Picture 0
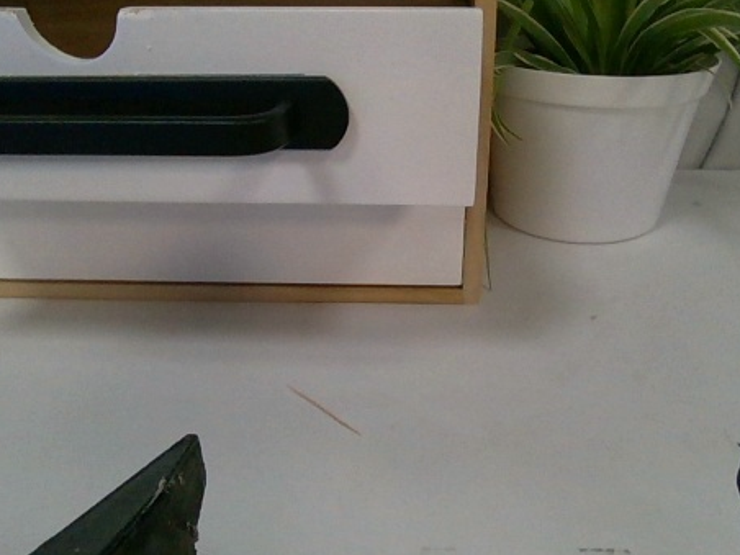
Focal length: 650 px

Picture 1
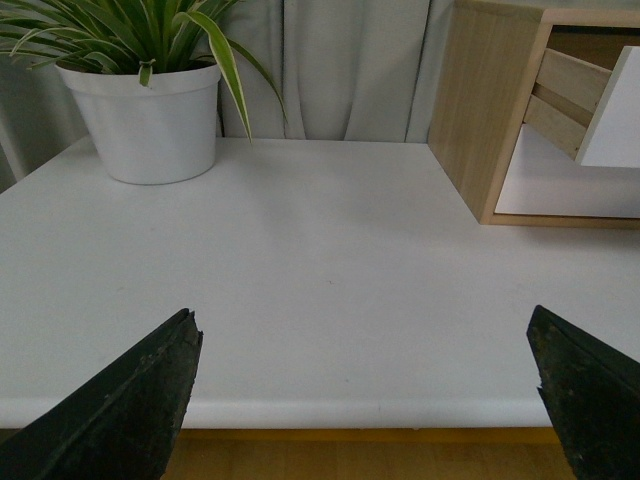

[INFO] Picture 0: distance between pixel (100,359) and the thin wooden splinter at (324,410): 5.8 in.
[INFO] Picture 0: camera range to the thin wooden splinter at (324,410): 13.6 in.
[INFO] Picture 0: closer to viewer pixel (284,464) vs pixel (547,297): Pixel (284,464).
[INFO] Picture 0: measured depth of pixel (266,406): 13.8 in.
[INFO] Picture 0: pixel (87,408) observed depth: 14.0 in.
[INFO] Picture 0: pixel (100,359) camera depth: 15.6 in.
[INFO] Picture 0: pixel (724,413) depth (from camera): 12.9 in.
